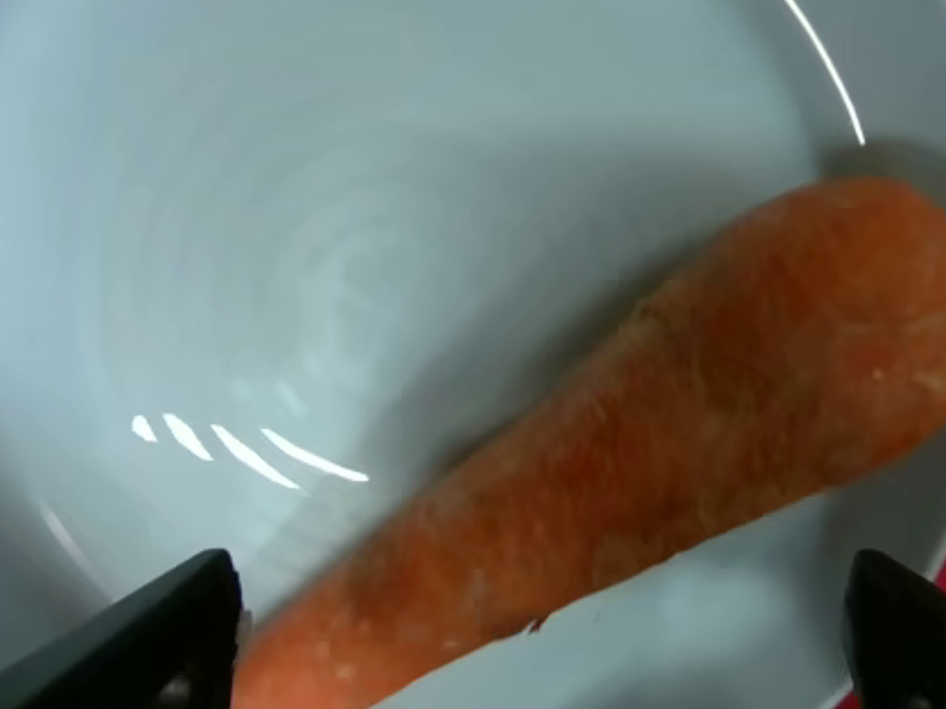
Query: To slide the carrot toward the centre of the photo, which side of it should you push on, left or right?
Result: right
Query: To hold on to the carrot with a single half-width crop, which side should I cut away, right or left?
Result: left
